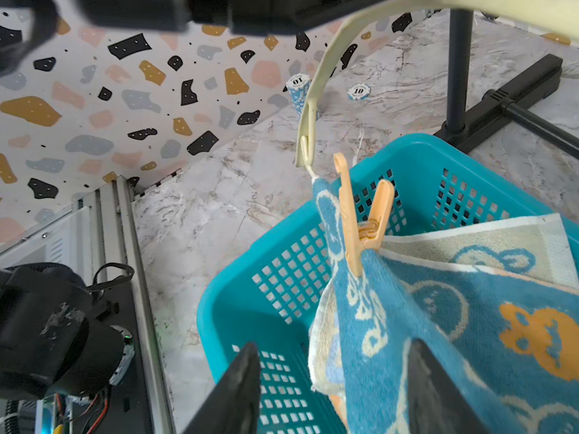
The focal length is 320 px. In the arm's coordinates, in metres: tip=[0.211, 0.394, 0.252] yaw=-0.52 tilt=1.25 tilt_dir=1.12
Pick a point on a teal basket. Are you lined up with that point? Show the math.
Teal basket: at (274, 286)
Where the gripper would land if lowered vertically: (375, 419)
Error right in the picture ≈ -0.095 m
Error up in the picture ≈ 0.110 m
Picture right, in the arm's axes = (cos(yaw), sin(yaw)) = (cos(-0.52), sin(-0.52)) = (0.868, -0.497)
Picture up, in the arm's axes = (-sin(yaw), cos(yaw)) = (0.497, 0.868)
Move = error right × picture right + error up × picture up = -0.095 × (0.868, -0.497) + 0.110 × (0.497, 0.868) = (-0.028, 0.143) m
Goal = tip + move = (0.211, 0.394) + (-0.028, 0.143) = (0.183, 0.537) m
Length of the move = √((-0.028)² + 0.143²) = 0.146 m
Lined up (within 0.02 m)? 0.146 ≥ 0.02, so no
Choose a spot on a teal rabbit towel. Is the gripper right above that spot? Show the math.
Teal rabbit towel: at (453, 320)
Where the gripper would land if lowered vertically: (375, 419)
Error right in the picture ≈ 0.052 m
Error up in the picture ≈ 0.055 m
Picture right, in the arm's axes = (cos(yaw), sin(yaw)) = (cos(-0.52), sin(-0.52)) = (0.868, -0.497)
Picture up, in the arm's axes = (-sin(yaw), cos(yaw)) = (0.497, 0.868)
Move = error right × picture right + error up × picture up = 0.052 × (0.868, -0.497) + 0.055 × (0.497, 0.868) = (0.072, 0.022) m
Goal = tip + move = (0.211, 0.394) + (0.072, 0.022) = (0.283, 0.416) m
Length of the move = √(0.072² + 0.022²) = 0.075 m
Lined up (within 0.02 m)? 0.075 ≥ 0.02, so no
